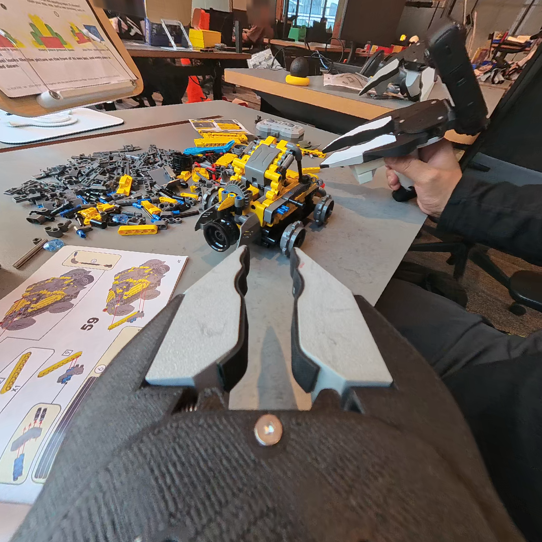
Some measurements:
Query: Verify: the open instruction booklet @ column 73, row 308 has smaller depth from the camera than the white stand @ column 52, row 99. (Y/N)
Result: Y.
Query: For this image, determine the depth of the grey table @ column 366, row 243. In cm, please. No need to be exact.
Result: About 29 cm.
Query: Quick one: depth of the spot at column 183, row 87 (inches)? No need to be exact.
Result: About 86 in.
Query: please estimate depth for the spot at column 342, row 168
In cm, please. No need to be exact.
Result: About 46 cm.
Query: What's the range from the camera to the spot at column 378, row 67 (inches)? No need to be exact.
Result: About 27 in.
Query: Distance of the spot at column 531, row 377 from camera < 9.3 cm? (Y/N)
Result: N.
